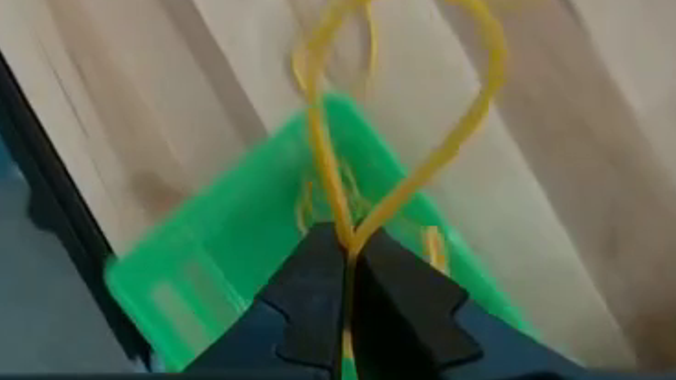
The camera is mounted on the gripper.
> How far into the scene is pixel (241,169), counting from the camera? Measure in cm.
21.1 cm
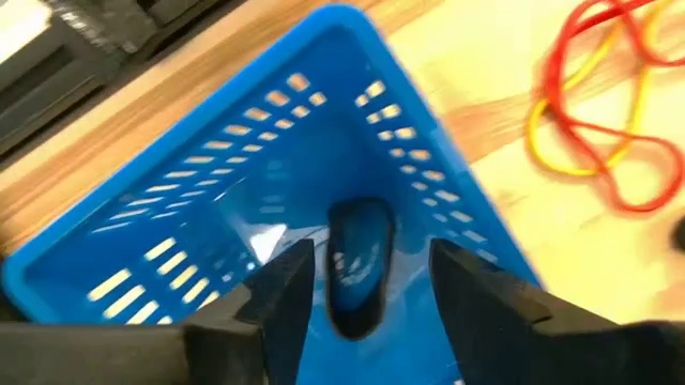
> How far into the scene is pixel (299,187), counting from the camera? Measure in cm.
13.7 cm
